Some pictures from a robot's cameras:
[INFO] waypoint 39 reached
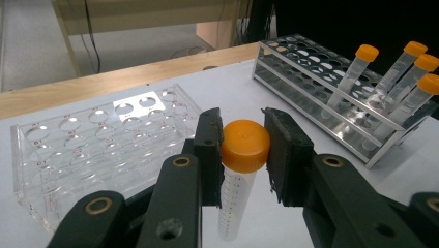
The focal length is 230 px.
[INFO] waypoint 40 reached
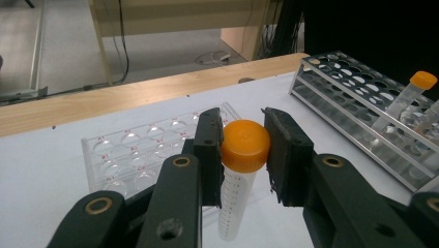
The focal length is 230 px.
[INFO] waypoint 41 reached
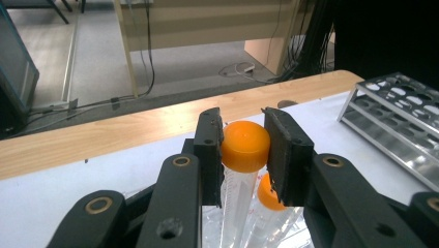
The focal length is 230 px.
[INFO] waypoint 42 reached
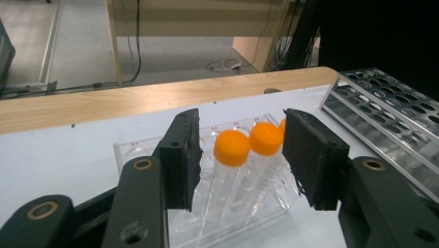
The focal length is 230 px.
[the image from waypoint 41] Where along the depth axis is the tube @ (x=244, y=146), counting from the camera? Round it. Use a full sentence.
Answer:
Relative to the camera, the tube @ (x=244, y=146) sits at a depth of 4 inches.
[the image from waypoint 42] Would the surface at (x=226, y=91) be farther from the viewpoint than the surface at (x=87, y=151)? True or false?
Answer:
True.
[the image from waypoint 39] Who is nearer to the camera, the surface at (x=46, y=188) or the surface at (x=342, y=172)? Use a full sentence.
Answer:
Looking at the surface at (x=46, y=188) and the surface at (x=342, y=172), what sits nearer the lens is the surface at (x=342, y=172).
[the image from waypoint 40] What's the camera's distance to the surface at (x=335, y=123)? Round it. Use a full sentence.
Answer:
The distance between the camera and the surface at (x=335, y=123) comes out to 14 inches.
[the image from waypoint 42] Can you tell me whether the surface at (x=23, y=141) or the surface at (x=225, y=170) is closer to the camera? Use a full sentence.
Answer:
Looking at the surface at (x=23, y=141) and the surface at (x=225, y=170), what sits nearer the lens is the surface at (x=225, y=170).
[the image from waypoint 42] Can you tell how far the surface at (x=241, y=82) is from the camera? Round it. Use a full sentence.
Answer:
From where the picture was taken, the surface at (x=241, y=82) is about 18 inches away.
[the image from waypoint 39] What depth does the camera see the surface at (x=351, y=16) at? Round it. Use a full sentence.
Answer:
The depth of the surface at (x=351, y=16) is 37 inches.
